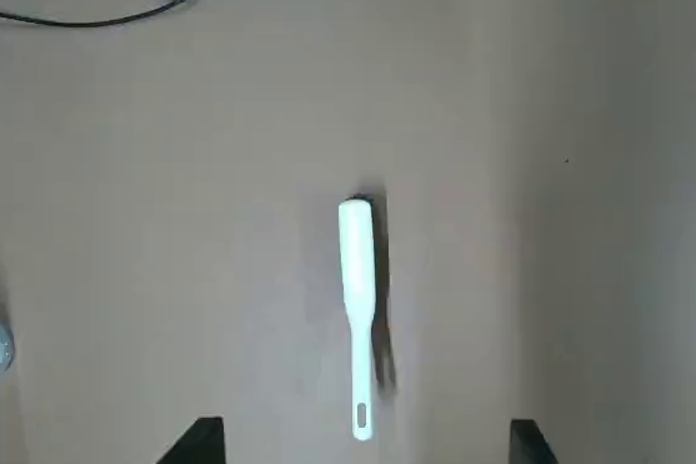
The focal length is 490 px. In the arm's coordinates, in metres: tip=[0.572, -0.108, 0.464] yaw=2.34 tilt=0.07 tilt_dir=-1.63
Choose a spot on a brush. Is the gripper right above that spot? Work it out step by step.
Brush: at (357, 313)
Where the gripper would land: (414, 283)
Offset right in the image ~ -0.064 m
Offset up in the image ~ -0.029 m
Image right, in the arm's axes = (cos(yaw), sin(yaw)) = (cos(2.34), sin(2.34)) = (-0.696, 0.718)
Image up, in the arm's axes = (-sin(yaw), cos(yaw)) = (-0.718, -0.696)
Move = offset right * image right + offset up * image up = -0.064 * (-0.696, 0.718) + (-0.029) * (-0.718, -0.696) = (0.065, -0.026) m
New position = tip + move = (0.572, -0.108) + (0.065, -0.026) = (0.637, -0.134) m
Length of the move = sqrt(0.065**2 + (-0.026)**2) = 0.070 m
Lined up (within 0.02 m)? 0.070 >= 0.02, so no
